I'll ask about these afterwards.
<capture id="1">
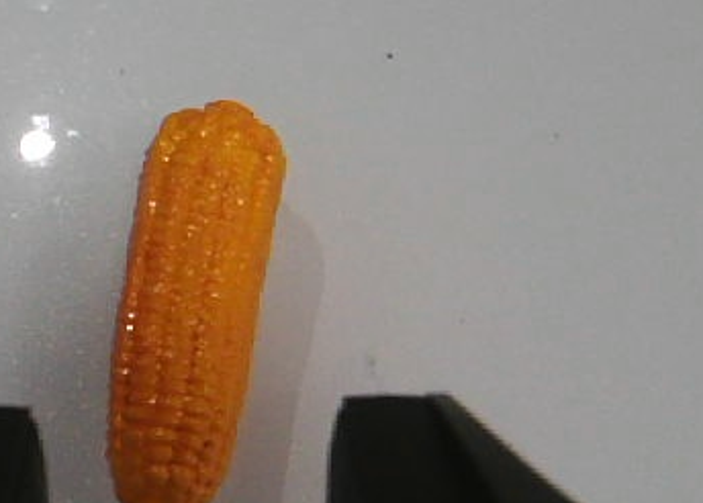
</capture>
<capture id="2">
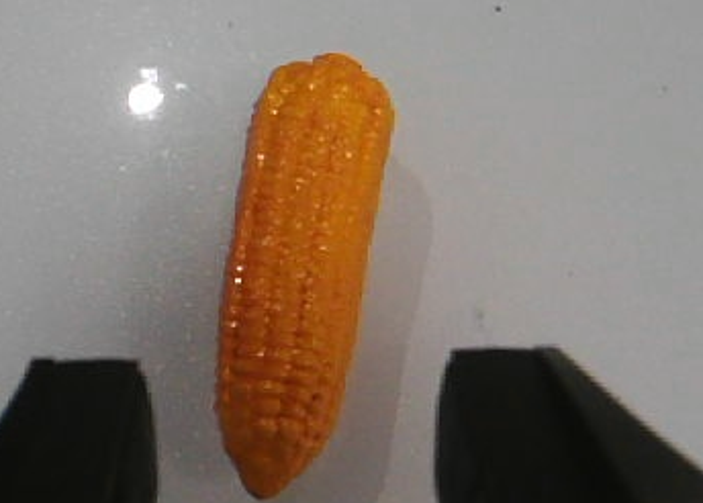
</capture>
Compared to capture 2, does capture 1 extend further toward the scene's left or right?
Right
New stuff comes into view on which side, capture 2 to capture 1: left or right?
Right
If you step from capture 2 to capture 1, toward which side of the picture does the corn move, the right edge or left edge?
Left edge
